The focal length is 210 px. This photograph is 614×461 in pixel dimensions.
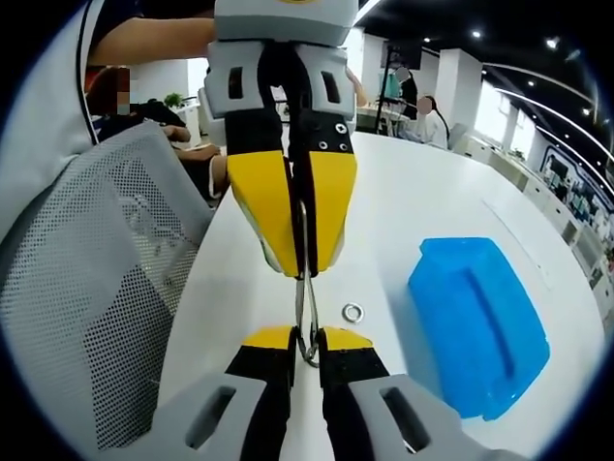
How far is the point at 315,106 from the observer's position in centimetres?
8.1

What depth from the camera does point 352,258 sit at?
215 millimetres

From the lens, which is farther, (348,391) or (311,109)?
(311,109)

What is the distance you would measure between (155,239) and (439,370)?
0.312 metres

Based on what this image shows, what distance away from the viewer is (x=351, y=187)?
7.9 centimetres

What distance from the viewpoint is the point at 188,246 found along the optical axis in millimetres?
230

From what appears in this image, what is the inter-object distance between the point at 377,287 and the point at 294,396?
0.126 metres

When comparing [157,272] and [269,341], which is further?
[157,272]

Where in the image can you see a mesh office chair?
(105, 250)

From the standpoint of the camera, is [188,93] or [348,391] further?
[188,93]

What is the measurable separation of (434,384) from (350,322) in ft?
0.321

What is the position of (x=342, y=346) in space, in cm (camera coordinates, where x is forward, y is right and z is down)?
(8.1, 1.6, 5.3)

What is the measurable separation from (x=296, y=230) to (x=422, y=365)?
15.8 centimetres

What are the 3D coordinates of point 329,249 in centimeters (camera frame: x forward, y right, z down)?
(7.6, 0.9, 0.7)

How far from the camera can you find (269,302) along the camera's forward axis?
0.168 metres

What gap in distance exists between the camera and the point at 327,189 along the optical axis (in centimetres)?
7.7

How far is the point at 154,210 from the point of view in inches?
7.45

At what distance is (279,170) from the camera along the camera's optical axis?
7.1 centimetres
